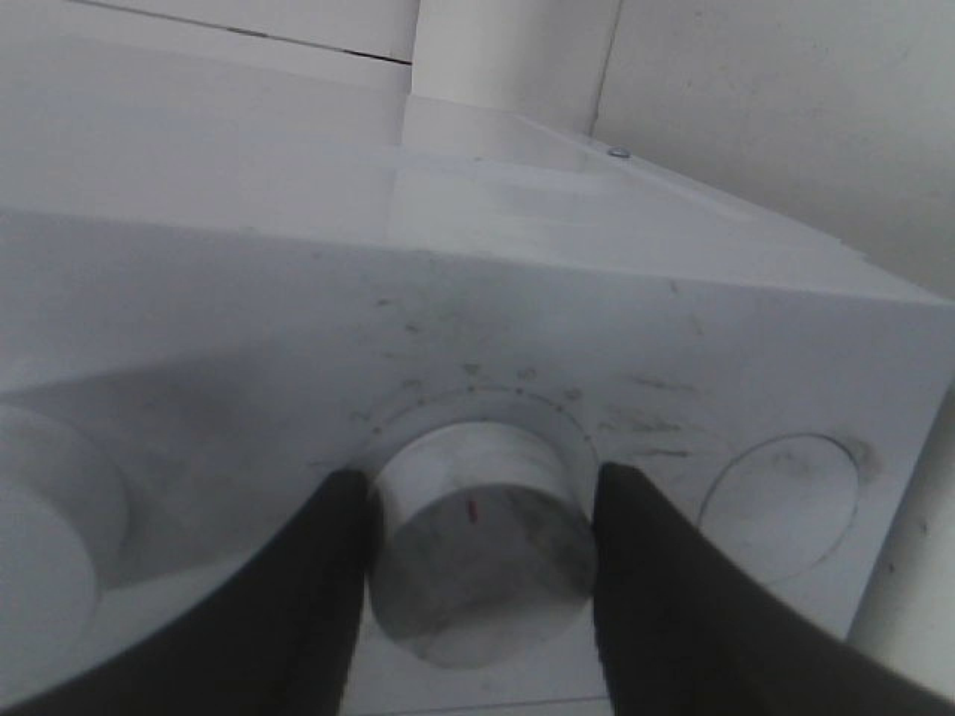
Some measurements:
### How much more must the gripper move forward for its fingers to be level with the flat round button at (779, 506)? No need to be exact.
approximately 1in

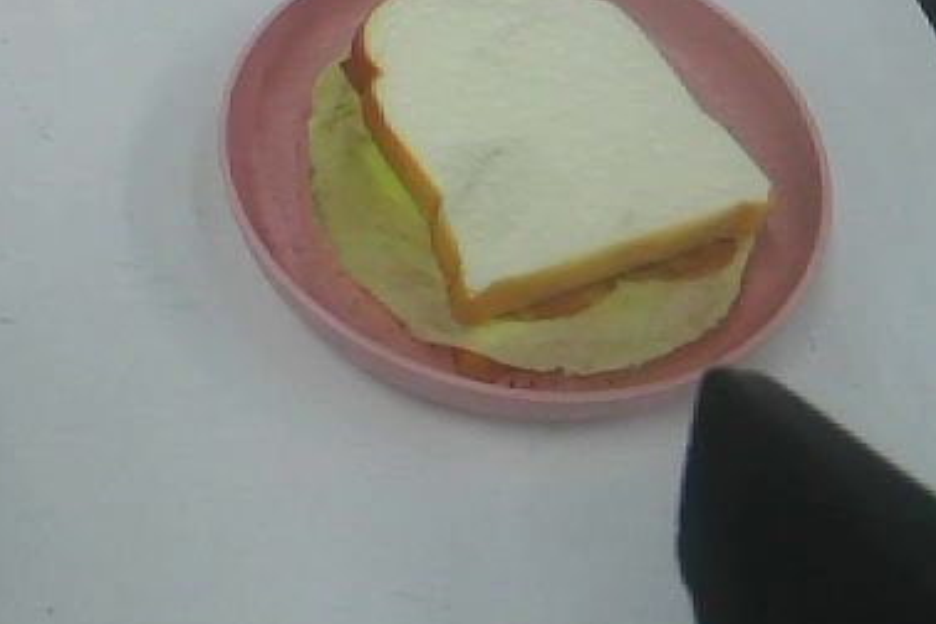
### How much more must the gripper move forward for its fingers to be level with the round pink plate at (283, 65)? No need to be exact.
approximately 14in

